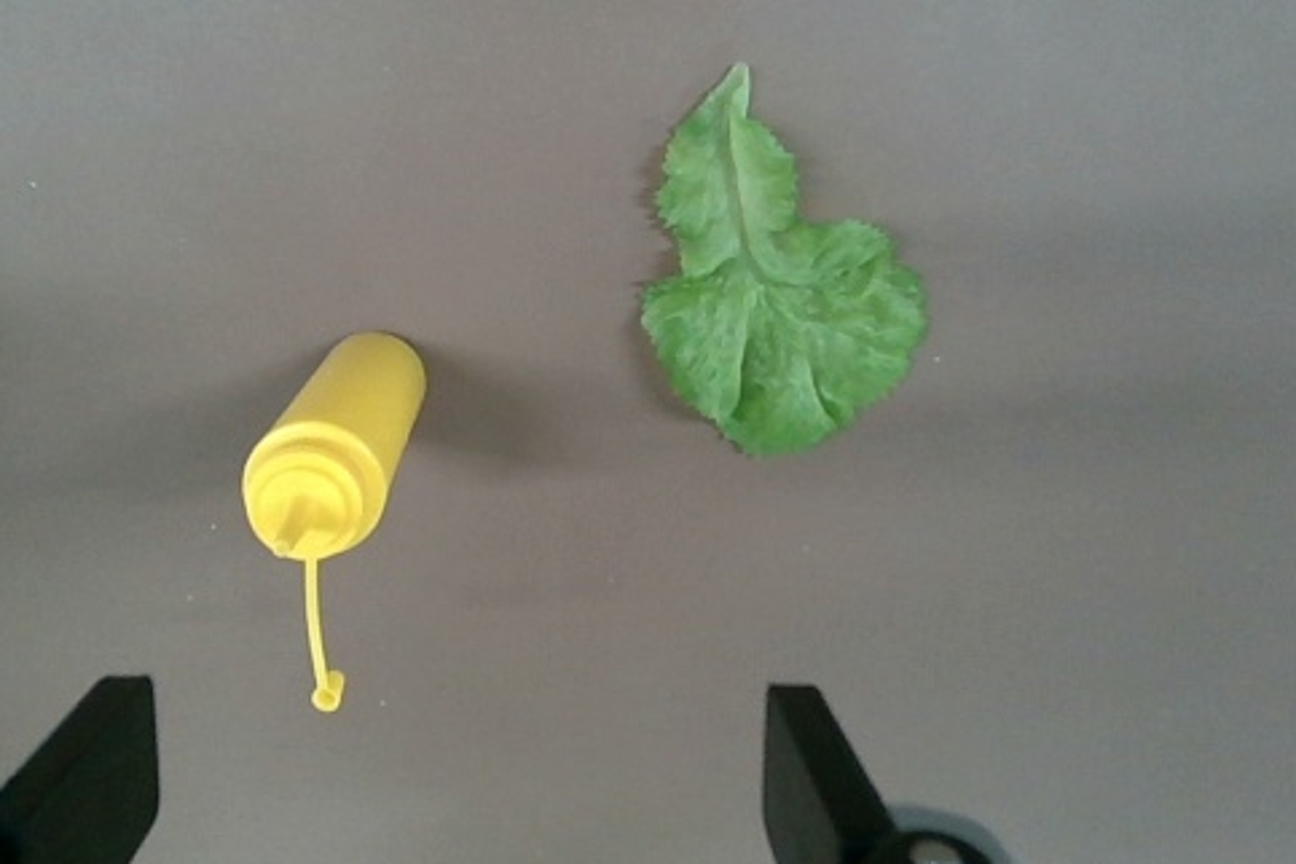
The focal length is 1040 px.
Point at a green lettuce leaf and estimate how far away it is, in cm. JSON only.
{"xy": [784, 326], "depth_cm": 46.2}
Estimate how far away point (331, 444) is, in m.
0.34
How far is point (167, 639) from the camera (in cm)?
51.5
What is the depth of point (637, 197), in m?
0.46
